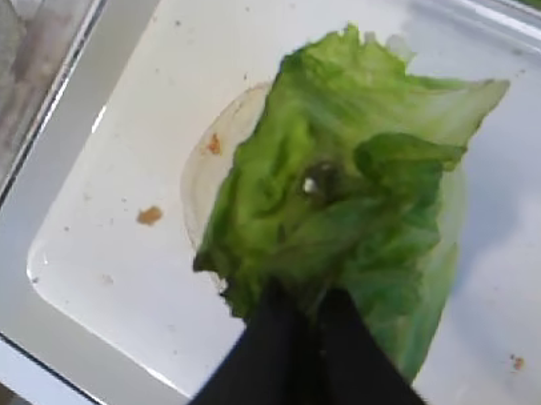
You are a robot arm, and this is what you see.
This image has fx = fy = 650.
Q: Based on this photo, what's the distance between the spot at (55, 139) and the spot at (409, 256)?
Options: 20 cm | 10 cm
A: 20 cm
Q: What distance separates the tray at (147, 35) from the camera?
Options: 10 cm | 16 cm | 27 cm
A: 27 cm
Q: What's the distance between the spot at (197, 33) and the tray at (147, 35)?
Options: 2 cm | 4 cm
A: 2 cm
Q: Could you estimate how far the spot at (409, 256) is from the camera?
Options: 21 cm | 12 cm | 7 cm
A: 12 cm
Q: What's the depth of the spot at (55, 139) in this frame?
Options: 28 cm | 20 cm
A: 28 cm
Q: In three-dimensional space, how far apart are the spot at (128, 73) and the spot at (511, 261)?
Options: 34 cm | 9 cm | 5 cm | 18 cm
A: 18 cm
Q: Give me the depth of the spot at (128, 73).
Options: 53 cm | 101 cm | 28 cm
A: 28 cm
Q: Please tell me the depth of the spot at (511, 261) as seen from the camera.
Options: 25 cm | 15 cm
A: 25 cm
